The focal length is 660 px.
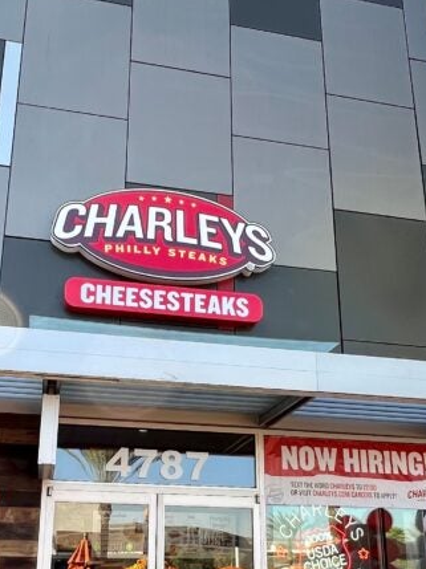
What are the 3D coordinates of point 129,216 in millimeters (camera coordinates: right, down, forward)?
(-713, -539, 5760)

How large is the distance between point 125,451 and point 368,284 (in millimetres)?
2671

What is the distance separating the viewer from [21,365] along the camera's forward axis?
3.99 meters

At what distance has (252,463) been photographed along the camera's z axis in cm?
547

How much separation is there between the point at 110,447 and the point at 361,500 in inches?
86.7

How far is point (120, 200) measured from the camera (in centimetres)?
581

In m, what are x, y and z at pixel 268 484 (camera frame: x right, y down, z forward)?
(0.47, 1.69, 5.40)

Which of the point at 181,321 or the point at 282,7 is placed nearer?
the point at 181,321

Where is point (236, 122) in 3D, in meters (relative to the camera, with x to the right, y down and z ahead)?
(0.21, -1.47, 6.57)

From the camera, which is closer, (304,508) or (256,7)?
(304,508)

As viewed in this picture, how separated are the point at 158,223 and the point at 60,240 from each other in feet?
2.78

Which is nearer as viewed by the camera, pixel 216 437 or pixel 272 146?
pixel 216 437

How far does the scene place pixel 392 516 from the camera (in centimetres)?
560

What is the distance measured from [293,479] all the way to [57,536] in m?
2.00

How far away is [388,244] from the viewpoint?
21.1 ft

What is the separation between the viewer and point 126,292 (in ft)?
17.8

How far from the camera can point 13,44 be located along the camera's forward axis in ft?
20.7

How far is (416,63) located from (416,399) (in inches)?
170

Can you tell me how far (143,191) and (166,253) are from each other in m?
0.64

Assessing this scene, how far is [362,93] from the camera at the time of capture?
7.14 meters

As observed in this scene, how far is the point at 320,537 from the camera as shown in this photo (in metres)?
5.40
